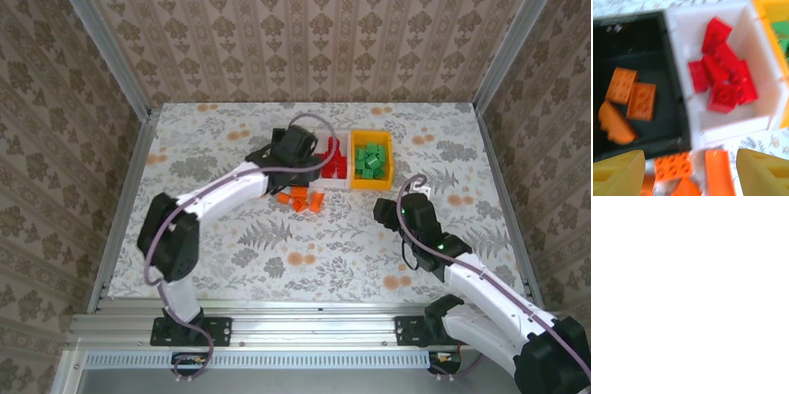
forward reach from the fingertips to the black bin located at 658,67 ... 0.19 meters.
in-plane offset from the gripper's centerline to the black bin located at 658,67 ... Left by 0.05 meters, then up by 0.00 meters.
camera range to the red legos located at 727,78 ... 0.23 meters.
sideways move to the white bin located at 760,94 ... Right by 0.10 meters.
